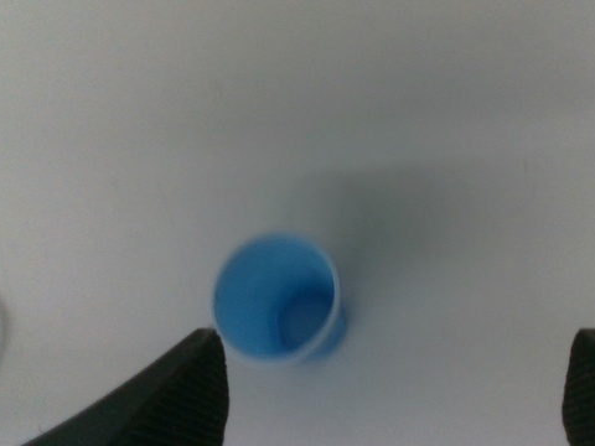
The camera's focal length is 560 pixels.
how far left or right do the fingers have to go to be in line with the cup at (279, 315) left by 2.5 in
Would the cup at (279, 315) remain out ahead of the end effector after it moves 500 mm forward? no
